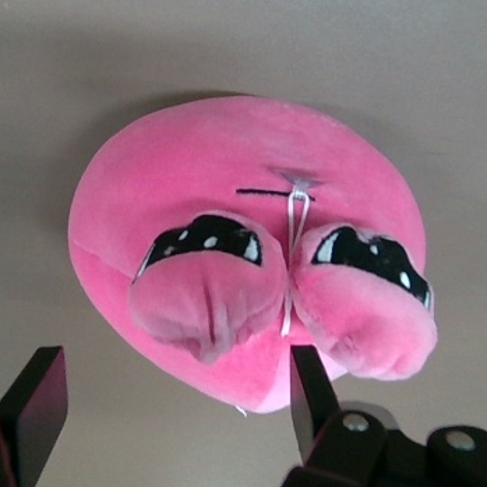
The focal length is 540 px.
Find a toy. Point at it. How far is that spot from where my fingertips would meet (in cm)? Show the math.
Where the fingertips would meet: at (177, 367), depth ~ 16.4 cm
Toy: at (242, 230), depth ~ 19.6 cm
Ahead = object depth - fingertip depth = 19.6 - 16.4 = 3.2 cm
Right of the fingertips ~ 2.1 cm
Down from the fingertips ~ -3.8 cm
Total distance = sqrt(ahead**2 + right**2 + down**2) = sqrt(3.2**2 + 2.1**2 + (-3.8)**2) = 5.4 cm
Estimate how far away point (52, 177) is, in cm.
35.2
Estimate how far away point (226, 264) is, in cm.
18.4
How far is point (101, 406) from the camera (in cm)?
40.7
